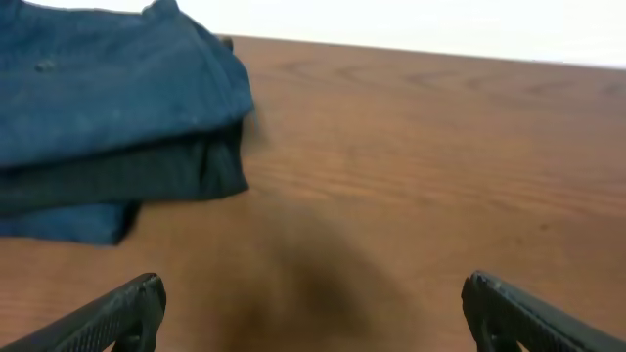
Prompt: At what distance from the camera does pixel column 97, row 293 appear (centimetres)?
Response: Its depth is about 24 centimetres.

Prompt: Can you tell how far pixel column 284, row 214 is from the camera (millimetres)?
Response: 306 millimetres, roughly.

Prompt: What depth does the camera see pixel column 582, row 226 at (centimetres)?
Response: 32 centimetres.

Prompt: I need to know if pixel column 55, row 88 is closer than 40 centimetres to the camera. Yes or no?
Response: Yes.

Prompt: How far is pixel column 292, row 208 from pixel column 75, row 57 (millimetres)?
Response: Roughly 249 millimetres.

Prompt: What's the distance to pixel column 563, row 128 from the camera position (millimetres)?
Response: I'd say 438 millimetres.

